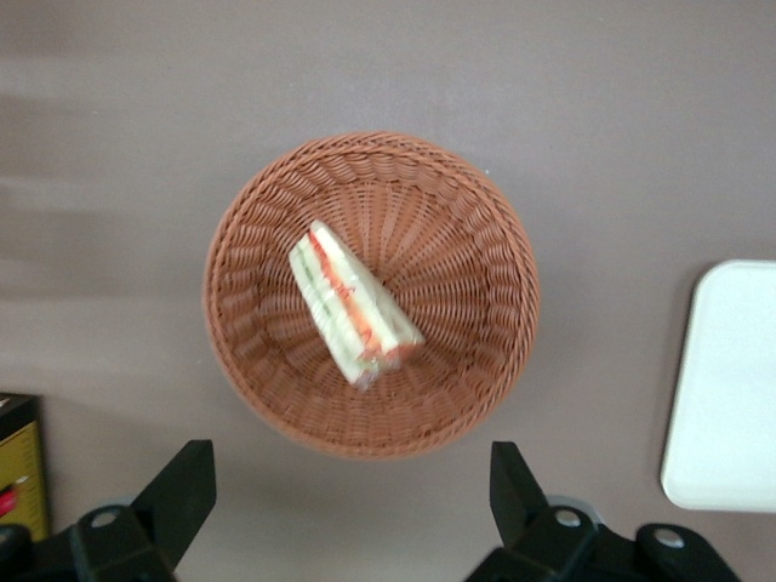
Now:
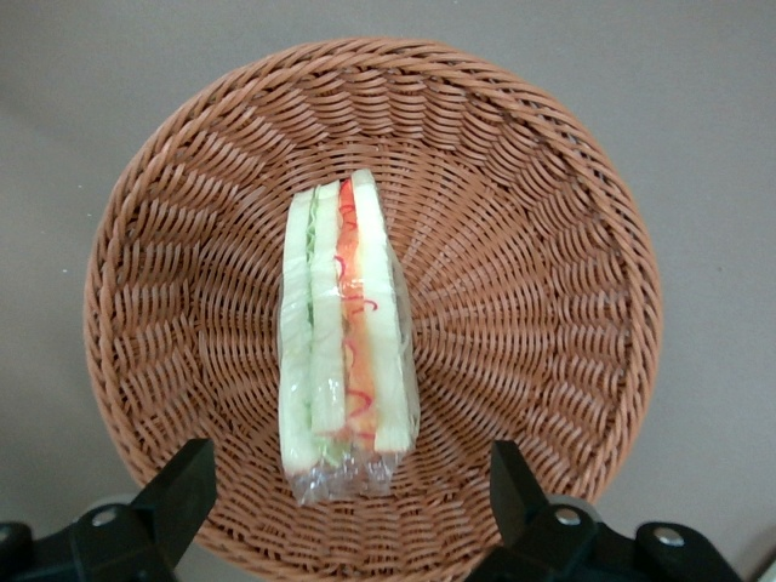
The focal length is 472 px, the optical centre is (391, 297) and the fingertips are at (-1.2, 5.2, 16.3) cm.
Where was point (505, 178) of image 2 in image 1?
[431, 190]
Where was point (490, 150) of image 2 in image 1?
[417, 178]
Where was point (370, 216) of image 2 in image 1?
[330, 245]
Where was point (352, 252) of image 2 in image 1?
[330, 269]
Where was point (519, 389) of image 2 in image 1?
[471, 316]
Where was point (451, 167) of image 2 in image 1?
[397, 189]
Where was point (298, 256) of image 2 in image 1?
[307, 285]
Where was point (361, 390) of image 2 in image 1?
[365, 330]
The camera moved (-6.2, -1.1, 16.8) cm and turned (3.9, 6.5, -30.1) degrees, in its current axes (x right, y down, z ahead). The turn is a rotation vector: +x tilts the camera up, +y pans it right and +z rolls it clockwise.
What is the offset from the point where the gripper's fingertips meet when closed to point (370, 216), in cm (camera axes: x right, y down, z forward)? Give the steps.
Same point in image 1: (330, 245)
Lens distortion: small
With the camera's turn undone = (330, 245) rotated by (-3.9, -6.5, 30.1) degrees = (304, 238)
Disparity in x = 304 - 370 = -66 px
Pixels from centre = 304 - 391 = -87 px
Depth = (focal length · move right - pixels from centre · move ahead) / disparity = (472 · (-6.2) - (-87) · 16.8) / (-66) = (-2926.4 - (-1461.6)) / (-66) = -1464.8 / (-66) = 22.2 cm
Right of the camera = (x - centre x) · depth / focal length = (370 - 391) · 22.2 / 472 = -1.0 cm
Down from the camera = (y - centre y) · depth / focal length = (216 - 297) · 22.2 / 472 = -3.8 cm
Offset = (right, down, depth) - fingertips = (-1.0, -3.8, 22.2) - (-1.2, 5.2, 16.3) = (0.2, -9.0, 5.9) cm
Between the fingers? no
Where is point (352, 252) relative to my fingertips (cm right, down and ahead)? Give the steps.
Same point in image 1: (330, 269)
Lens distortion: small
With the camera's turn undone = (330, 269) rotated by (-3.9, -6.5, 30.1) degrees = (292, 258)
Disparity in x = 292 - 352 = -60 px
Pixels from centre = 292 - 391 = -99 px
Depth = (focal length · move right - pixels from centre · move ahead) / disparity = (472 · (-6.2) - (-99) · 16.8) / (-60) = (-2926.4 - (-1663.2)) / (-60) = -1263.2 / (-60) = 21.1 cm
Right of the camera = (x - centre x) · depth / focal length = (352 - 391) · 21.1 / 472 = -1.7 cm
Down from the camera = (y - centre y) · depth / focal length = (252 - 297) · 21.1 / 472 = -2.0 cm
Offset = (right, down, depth) - fingertips = (-1.7, -2.0, 21.1) - (-1.2, 5.2, 16.3) = (-0.5, -7.2, 4.8) cm
Between the fingers? no
